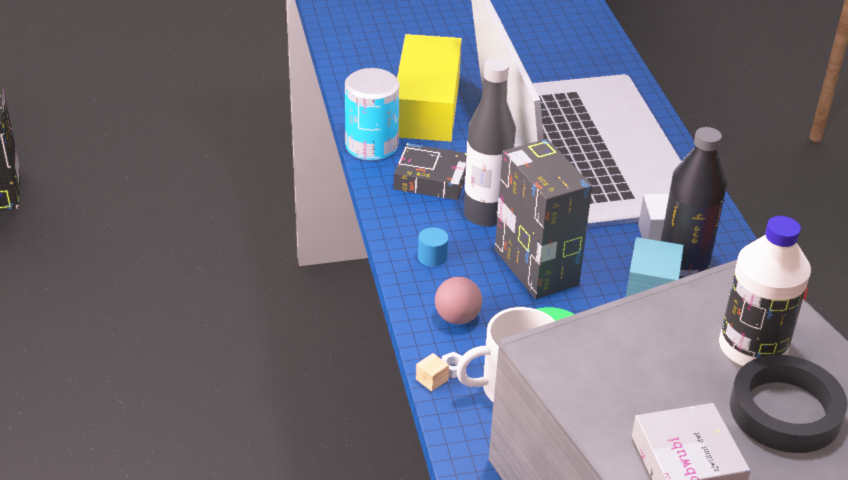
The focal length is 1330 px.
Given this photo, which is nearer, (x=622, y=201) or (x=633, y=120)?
(x=622, y=201)

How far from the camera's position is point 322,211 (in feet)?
8.454

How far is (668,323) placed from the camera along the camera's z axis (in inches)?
53.48

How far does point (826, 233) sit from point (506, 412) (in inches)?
63.66

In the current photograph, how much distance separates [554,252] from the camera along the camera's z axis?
1.604m

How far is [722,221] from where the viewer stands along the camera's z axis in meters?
1.771

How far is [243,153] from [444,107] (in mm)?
1162

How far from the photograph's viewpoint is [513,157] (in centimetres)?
160.2

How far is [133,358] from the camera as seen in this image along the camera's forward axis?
2.440 meters

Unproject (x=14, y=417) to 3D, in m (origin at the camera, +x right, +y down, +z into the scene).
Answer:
(-0.714, 0.310, 2.321)

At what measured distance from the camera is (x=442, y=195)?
1.791 m

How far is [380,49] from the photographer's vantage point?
208.3 centimetres

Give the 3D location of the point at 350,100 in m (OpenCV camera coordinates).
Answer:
(-0.100, -0.189, 1.802)

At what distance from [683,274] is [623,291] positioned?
0.078 meters

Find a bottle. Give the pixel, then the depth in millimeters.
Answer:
(766, 294), 1251 millimeters

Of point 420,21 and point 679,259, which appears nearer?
point 679,259

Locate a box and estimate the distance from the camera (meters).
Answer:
[431, 171], 1.792 meters

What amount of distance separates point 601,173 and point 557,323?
0.515 m

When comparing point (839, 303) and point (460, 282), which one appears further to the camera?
point (839, 303)
